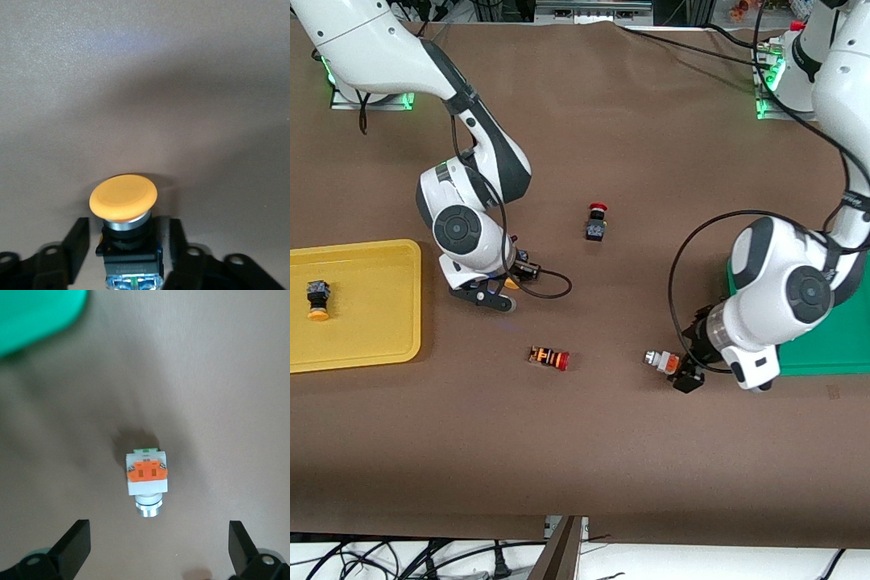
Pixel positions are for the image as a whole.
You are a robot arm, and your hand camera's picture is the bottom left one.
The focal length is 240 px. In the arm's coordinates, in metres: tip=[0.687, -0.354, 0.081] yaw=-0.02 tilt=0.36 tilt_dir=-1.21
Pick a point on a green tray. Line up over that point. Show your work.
Green tray: at (20, 318)
Going straight down, the gripper lands at: (154, 480)
Error right in the picture ~ -0.090 m
Error up in the picture ~ 0.134 m
Picture right, in the arm's axes = (cos(yaw), sin(yaw)) = (cos(-0.02), sin(-0.02)) = (1.000, -0.020)
Picture up, in the arm's axes = (-sin(yaw), cos(yaw)) = (0.020, 1.000)
Move = error right * picture right + error up * picture up = -0.090 * (1.000, -0.020) + 0.134 * (0.020, 1.000) = (-0.087, 0.136) m
New position = tip + move = (0.687, -0.354) + (-0.087, 0.136) = (0.600, -0.218) m
Distance to move = sqrt((-0.087)**2 + 0.136**2) = 0.161 m
Lined up before the move (within 0.02 m)? 0.161 >= 0.02, so no
